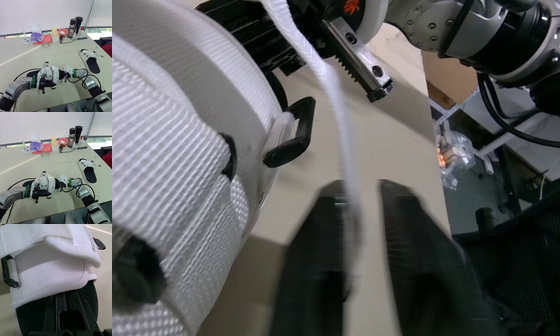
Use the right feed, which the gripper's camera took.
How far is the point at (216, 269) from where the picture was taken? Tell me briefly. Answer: Maybe 6.9 centimeters.
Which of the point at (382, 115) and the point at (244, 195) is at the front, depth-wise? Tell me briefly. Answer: The point at (244, 195), it seems.
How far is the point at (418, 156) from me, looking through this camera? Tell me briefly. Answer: Looks like 22.0 centimeters.
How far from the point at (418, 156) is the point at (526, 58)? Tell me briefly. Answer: approx 11.1 centimeters
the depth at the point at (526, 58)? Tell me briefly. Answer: Depth: 20.9 centimeters.
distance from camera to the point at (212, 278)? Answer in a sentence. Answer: The camera is 6.8 centimeters from the point at (212, 278).
